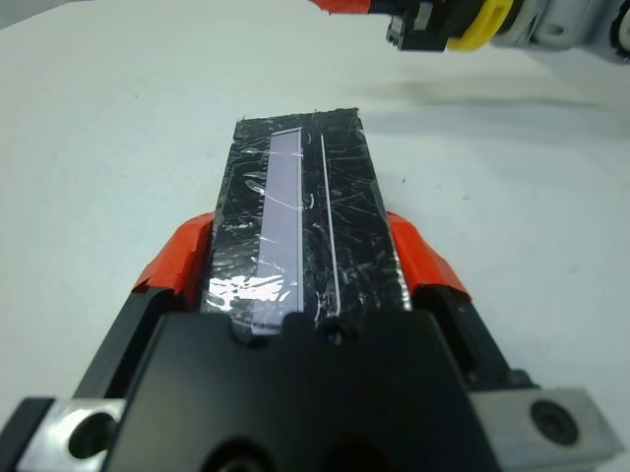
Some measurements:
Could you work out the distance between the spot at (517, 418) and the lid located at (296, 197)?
about 8.7 centimetres
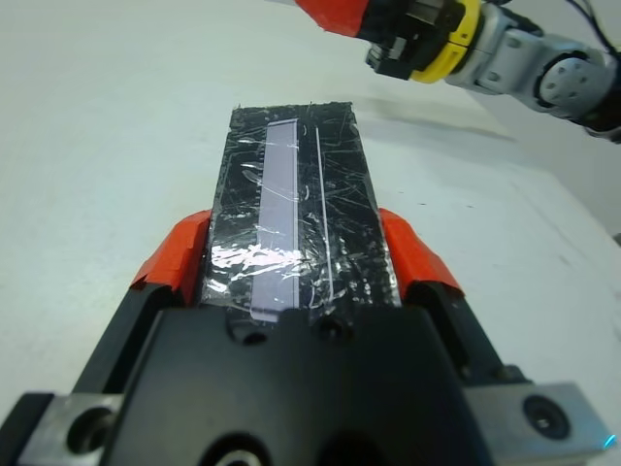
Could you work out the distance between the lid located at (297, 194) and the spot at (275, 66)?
about 27.0 centimetres
